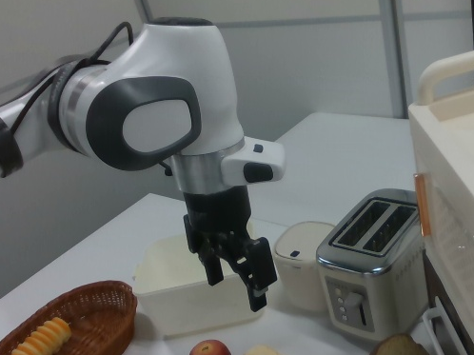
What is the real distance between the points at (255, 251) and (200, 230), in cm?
7.1
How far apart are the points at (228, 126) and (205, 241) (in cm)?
16.4
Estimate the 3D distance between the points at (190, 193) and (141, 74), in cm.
16.6
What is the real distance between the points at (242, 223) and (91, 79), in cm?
22.8
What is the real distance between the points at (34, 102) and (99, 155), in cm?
11.4
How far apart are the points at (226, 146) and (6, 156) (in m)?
0.221
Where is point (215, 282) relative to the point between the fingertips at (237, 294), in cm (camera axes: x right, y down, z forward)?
-3.2, -1.3, 2.7
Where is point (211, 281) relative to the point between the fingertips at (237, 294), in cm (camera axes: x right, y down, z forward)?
-3.7, -1.5, 2.1
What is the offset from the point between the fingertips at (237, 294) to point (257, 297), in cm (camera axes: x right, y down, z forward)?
3.0, -0.3, -5.3
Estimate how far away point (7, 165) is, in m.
0.584
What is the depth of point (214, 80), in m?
0.586
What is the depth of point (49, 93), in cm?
58.9
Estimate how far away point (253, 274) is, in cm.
67.4
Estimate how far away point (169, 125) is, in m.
0.553
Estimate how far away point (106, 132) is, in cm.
52.9
